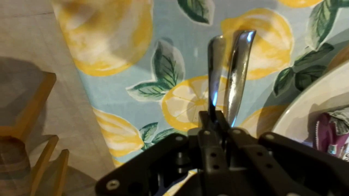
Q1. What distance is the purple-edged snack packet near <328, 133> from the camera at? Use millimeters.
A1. About 215 mm from the camera.

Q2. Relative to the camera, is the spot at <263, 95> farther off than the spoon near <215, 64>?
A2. Yes.

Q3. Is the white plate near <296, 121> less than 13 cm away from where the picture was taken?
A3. No.

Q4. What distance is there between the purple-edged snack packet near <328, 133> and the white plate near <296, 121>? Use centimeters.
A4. The distance is about 3.5 cm.

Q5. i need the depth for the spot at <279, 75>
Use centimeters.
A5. About 20.4 cm.

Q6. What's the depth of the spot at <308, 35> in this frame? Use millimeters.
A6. About 182 mm.

